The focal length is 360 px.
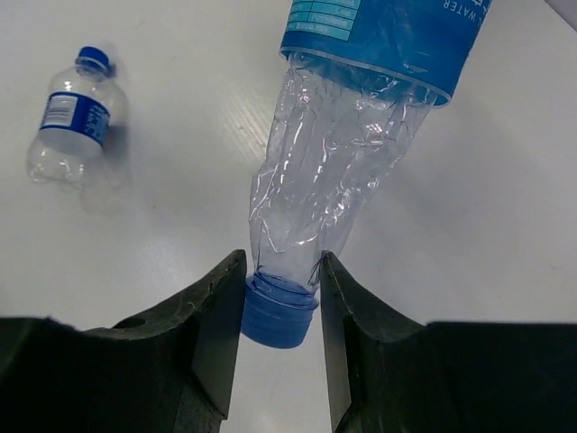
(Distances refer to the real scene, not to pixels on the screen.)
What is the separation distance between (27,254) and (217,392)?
0.40 meters

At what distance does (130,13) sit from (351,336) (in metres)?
0.47

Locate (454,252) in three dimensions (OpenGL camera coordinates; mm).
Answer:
(138, -33, -308)

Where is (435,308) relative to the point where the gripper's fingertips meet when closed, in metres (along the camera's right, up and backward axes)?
(0.126, -0.062, -0.156)

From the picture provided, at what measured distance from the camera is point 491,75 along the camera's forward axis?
321 millimetres

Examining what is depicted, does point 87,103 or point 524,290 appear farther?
point 87,103

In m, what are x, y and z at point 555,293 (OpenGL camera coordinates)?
(0.214, -0.066, -0.289)

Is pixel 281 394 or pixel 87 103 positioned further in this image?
pixel 87 103

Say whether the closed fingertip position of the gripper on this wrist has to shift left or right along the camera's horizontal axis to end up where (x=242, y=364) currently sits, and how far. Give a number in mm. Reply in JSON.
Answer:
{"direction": "left", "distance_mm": 45}

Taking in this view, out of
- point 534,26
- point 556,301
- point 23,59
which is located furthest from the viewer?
point 23,59

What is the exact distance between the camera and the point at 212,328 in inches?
3.61

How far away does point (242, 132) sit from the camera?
359 mm

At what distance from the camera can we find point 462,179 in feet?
1.03

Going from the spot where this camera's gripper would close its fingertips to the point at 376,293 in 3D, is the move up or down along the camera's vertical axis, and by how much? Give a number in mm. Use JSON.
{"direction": "down", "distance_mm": 52}

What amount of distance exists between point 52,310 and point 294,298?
358 millimetres

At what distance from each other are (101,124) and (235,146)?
0.453 feet

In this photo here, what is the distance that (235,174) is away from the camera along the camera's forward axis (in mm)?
354

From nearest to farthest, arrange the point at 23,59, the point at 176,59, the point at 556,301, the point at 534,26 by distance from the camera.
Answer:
1. the point at 556,301
2. the point at 534,26
3. the point at 176,59
4. the point at 23,59

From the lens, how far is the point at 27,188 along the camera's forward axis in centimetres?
39.9

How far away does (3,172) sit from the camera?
40.8 cm

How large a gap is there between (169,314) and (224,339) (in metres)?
0.03

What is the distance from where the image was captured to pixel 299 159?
0.13 meters

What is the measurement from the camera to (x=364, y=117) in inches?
5.26

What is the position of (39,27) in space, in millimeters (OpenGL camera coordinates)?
(-312, 226, -425)

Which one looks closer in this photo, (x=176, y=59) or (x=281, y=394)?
(x=281, y=394)

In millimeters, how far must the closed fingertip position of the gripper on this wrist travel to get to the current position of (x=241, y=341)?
214

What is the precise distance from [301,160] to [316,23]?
1.94 inches
